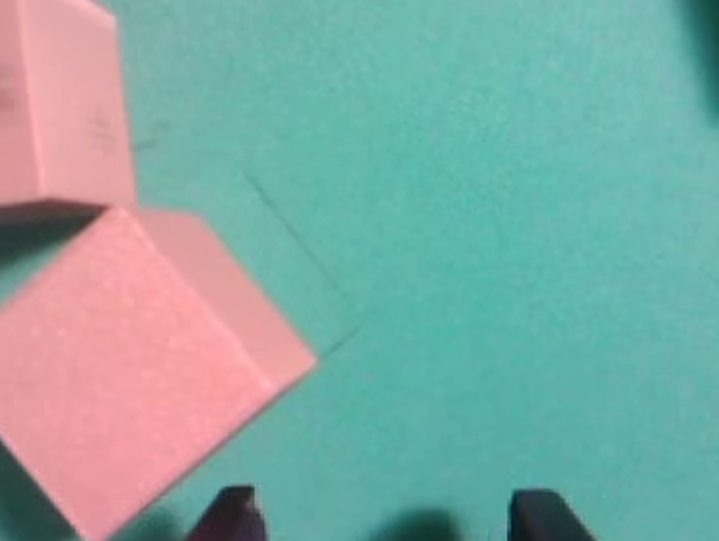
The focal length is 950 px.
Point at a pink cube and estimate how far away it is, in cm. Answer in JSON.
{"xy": [142, 345], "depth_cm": 11.5}
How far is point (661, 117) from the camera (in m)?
0.136
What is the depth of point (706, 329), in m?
0.137
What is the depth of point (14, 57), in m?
0.114
